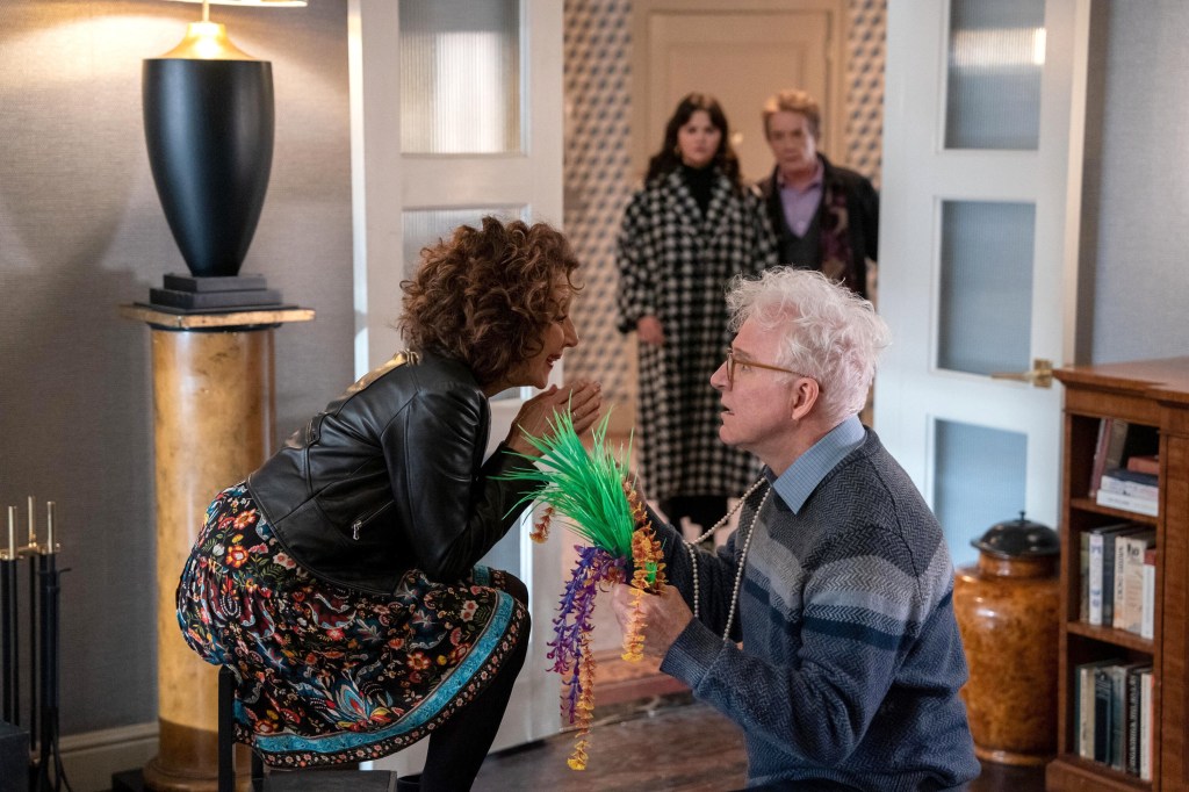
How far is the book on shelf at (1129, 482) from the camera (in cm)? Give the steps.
Opposite edges: (1101, 477), (1159, 488)
Physical size ≈ 13.5 cm
Size in the image = √((1159 - 1101)² + (488 - 477)²) = 59 px
Focal length ≈ 1460 px
Depth = focal length · physical size / size in the image = 1460 · 13.5 / 59 = 334.1 cm
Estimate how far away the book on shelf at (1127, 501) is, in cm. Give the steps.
Opposite edges: (1096, 496), (1159, 509)
Physical size ≈ 14.8 cm
Size in the image = √((1159 - 1096)² + (509 - 496)²) = 64 px
Depth = focal length · physical size / size in the image = 1460 · 14.8 / 64 = 337.6 cm
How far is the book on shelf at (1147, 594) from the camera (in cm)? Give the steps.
Opposite edges: (1149, 549), (1146, 639)
Physical size ≈ 20.6 cm
Size in the image = √((1149 - 1146)² + (639 - 549)²) = 90 px
Depth = focal length · physical size / size in the image = 1460 · 20.6 / 90 = 334.2 cm
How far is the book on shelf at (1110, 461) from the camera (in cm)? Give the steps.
Opposite edges: (1107, 418), (1094, 498)
Physical size ≈ 19.1 cm
Size in the image = √((1107 - 1094)² + (498 - 418)²) = 81 px
Depth = focal length · physical size / size in the image = 1460 · 19.1 / 81 = 344.3 cm
